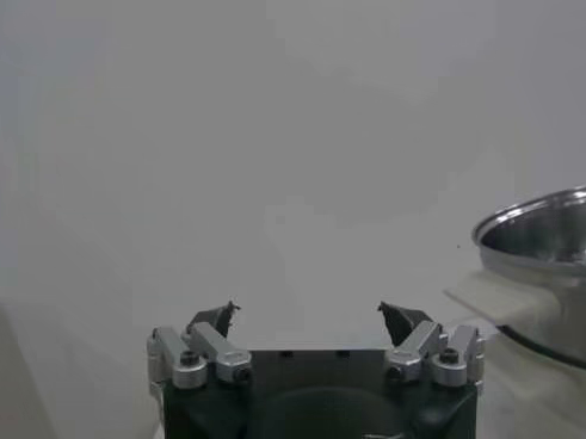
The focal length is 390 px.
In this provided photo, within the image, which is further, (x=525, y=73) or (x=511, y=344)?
(x=525, y=73)

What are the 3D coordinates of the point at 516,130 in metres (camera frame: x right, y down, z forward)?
(0.364, -0.145, 0.642)

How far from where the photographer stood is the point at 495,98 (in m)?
0.631

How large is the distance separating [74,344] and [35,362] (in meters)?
0.074

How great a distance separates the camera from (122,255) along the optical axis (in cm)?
62.2

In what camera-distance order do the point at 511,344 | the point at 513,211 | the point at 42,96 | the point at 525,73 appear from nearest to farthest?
the point at 511,344
the point at 513,211
the point at 42,96
the point at 525,73

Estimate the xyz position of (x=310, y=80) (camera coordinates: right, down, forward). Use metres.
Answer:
(0.027, -0.213, 0.604)

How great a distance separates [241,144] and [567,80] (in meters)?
0.535

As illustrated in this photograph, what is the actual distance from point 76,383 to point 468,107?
789mm

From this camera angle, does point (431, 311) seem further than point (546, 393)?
Yes

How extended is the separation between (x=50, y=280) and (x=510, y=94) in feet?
2.613

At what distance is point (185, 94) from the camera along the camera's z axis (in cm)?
59.3

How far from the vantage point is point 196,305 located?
2.111 ft

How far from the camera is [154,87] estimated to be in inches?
23.17

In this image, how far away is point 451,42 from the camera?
0.611 metres

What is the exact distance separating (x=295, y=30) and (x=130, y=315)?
0.520 m

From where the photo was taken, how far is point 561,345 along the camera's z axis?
0.918ft

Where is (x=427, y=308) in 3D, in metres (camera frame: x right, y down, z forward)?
(0.231, 0.153, 0.676)

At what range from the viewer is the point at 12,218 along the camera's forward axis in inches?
23.70

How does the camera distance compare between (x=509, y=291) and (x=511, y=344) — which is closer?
(x=509, y=291)

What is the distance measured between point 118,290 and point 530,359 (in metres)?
0.569

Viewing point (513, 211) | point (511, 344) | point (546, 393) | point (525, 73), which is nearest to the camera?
point (546, 393)

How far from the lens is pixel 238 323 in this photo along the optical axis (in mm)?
653
